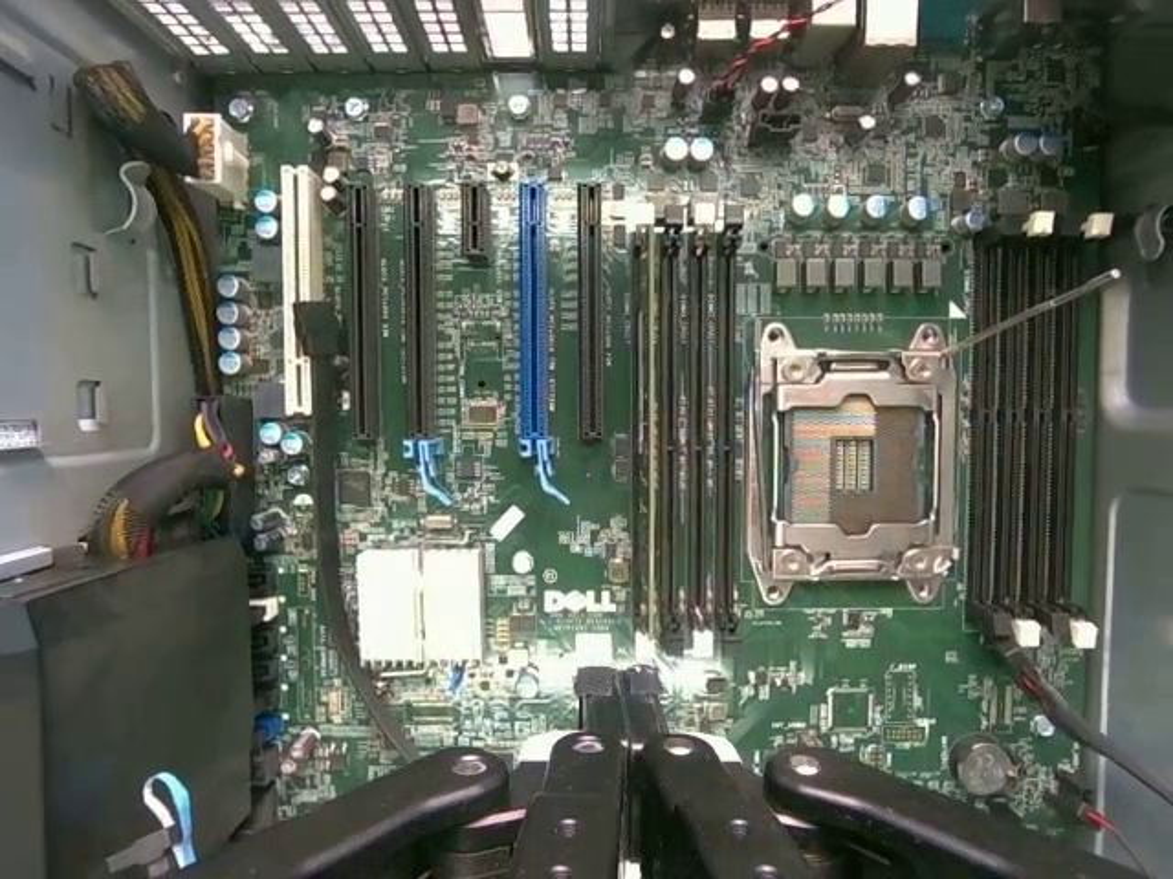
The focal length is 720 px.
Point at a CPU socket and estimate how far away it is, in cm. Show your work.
Pixel: (849, 429)
Edge pixels: (849, 578), (852, 351)
Size in the image = √((852 − 849)² + (578 − 351)²) = 227 px
Physical size ≈ 8.3 cm
Distance = focal length × physical size ÷ size in the image = 720 × 8.3 ÷ 227 = 26.3 cm
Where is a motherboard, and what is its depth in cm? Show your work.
Pixel: (662, 420)
Edge pixels: (259, 417), (1093, 427)
Size in the image = √((1093 − 259)² + (427 − 417)²) = 834 px
Physical size ≈ 30.9 cm
Distance = focal length × physical size ÷ size in the image = 720 × 30.9 ÷ 834 = 26.7 cm
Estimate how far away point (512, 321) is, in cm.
26.5
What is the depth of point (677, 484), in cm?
26.5
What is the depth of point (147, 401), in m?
0.234
